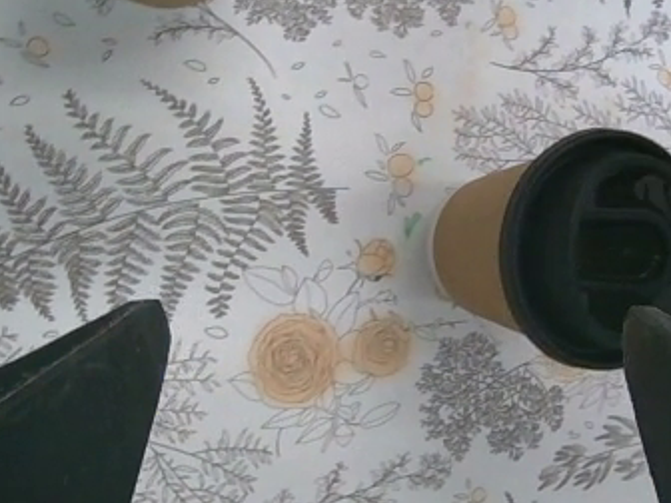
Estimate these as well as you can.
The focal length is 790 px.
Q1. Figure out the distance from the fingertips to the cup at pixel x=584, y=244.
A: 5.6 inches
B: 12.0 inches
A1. A

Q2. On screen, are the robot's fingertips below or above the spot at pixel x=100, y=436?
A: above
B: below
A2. A

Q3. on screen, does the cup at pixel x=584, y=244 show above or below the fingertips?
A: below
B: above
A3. B

